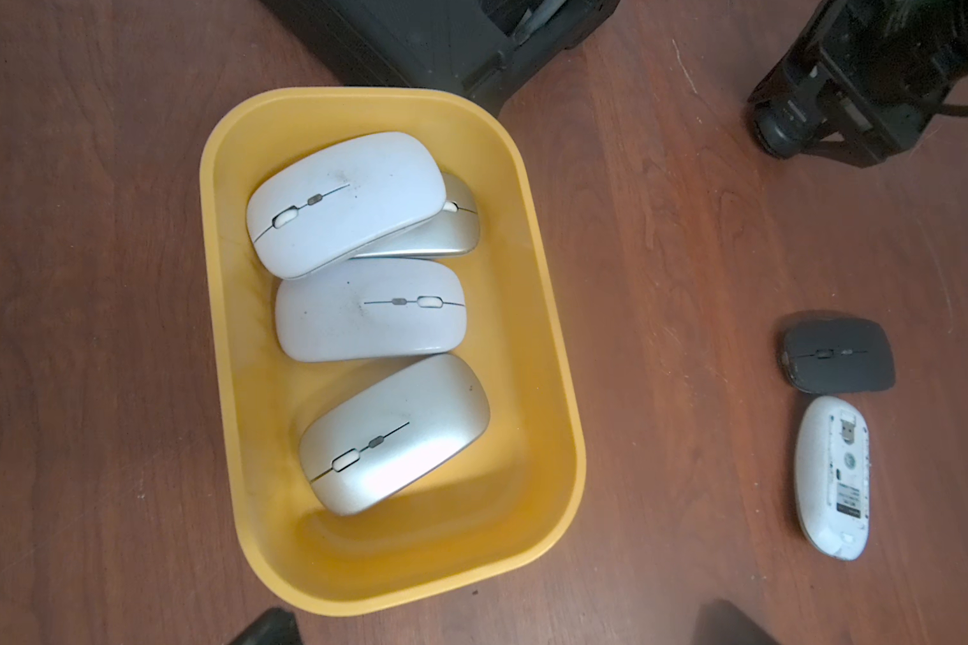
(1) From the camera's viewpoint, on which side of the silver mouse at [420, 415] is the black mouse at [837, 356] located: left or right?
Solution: Right
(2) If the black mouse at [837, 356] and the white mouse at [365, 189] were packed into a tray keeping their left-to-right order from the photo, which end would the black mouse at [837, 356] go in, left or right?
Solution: Right
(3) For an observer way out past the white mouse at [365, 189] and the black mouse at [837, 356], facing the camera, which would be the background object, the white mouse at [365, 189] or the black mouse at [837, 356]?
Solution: The white mouse
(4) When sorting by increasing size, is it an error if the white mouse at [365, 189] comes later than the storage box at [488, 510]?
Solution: Yes
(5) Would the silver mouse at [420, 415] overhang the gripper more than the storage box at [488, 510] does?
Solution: No
